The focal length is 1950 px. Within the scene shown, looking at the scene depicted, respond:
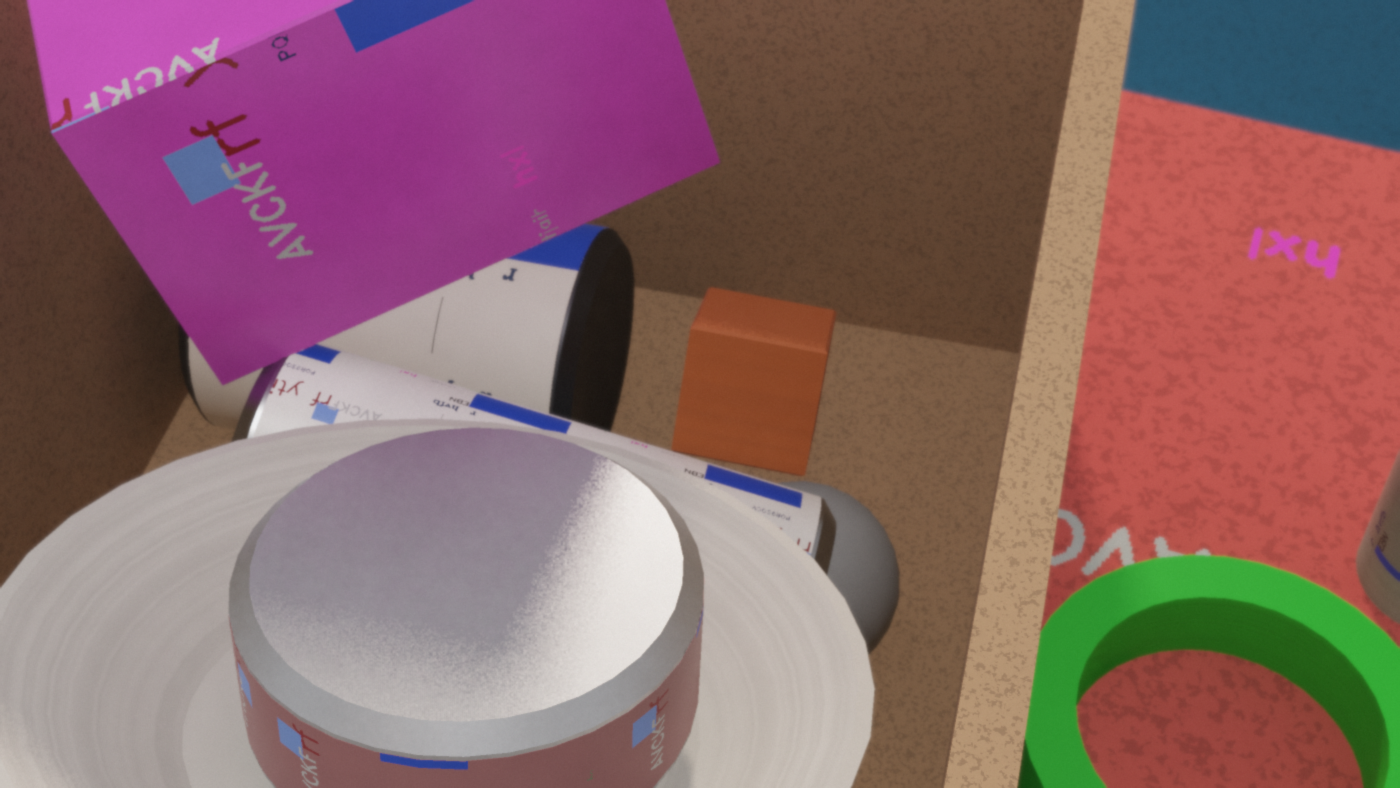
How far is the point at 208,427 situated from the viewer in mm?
572

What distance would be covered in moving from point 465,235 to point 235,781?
13.5 cm

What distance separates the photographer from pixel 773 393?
44.4 cm

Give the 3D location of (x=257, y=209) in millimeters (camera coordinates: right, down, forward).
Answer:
(-92, -39, 408)

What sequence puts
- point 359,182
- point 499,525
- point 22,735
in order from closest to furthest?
point 22,735
point 499,525
point 359,182

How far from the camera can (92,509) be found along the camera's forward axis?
38.9 centimetres

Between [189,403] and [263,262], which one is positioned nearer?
[263,262]

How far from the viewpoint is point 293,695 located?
0.326m

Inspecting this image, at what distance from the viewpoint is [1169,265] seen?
62.2 cm

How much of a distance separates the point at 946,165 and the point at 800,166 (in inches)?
1.66

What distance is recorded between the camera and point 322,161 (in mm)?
405

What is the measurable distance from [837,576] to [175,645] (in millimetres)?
168

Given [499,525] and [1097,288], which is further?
[1097,288]

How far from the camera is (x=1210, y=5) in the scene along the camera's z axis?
7.408ft

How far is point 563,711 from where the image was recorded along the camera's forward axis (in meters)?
0.324

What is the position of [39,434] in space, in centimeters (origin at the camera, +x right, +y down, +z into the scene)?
(-16.7, 1.0, 49.5)

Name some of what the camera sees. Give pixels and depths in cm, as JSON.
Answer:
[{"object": "can", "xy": [469, 620], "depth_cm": 33.8}]

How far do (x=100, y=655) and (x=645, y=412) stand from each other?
235mm
